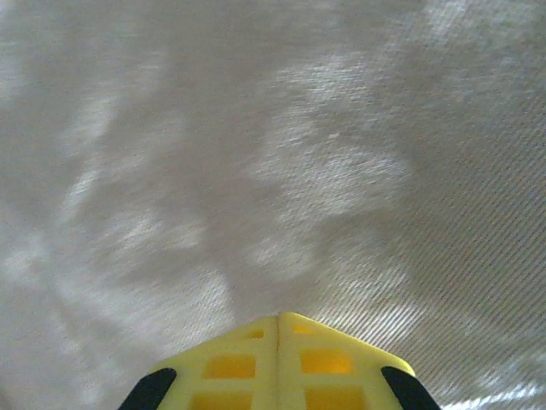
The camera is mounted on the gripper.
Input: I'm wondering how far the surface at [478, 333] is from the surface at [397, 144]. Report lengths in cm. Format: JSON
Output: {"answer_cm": 6.0}
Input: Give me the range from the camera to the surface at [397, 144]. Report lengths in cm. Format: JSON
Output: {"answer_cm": 9.0}
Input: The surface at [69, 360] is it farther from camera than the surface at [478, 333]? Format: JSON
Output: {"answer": true}
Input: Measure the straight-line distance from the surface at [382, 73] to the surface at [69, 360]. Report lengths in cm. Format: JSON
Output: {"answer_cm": 18.8}
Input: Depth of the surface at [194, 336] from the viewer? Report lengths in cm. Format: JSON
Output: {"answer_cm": 13.3}
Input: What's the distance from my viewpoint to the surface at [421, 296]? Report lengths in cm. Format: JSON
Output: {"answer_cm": 9.9}
